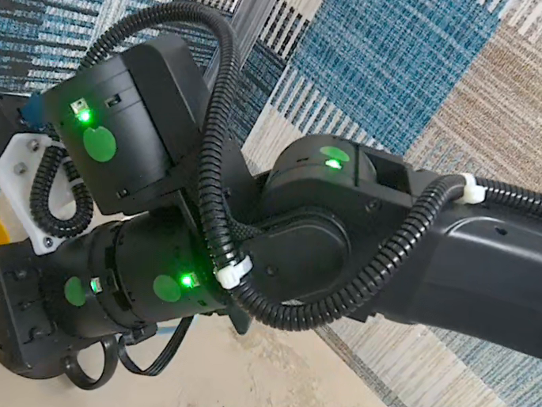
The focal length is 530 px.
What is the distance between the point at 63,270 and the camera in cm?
29.4

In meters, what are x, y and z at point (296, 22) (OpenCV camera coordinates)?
(0.035, -0.239, 0.816)

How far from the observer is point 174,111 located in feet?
0.83

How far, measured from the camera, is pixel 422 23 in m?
0.73

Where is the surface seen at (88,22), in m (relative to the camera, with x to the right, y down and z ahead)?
(-0.210, -0.187, 0.635)

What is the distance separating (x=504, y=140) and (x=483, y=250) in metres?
0.51

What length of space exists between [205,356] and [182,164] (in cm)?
38.7

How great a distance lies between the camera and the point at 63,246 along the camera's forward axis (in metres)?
0.30

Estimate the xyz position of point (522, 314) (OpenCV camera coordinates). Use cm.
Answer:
(11.2, 4.8, 23.5)

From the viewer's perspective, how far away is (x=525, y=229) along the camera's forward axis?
241 millimetres

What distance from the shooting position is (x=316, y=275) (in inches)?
9.56

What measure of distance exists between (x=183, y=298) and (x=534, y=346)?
168mm

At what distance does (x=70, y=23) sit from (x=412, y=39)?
16.70 inches

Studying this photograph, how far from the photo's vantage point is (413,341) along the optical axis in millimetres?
753

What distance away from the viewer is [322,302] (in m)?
0.24

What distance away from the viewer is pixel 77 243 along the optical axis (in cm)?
30.0

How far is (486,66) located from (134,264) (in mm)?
569
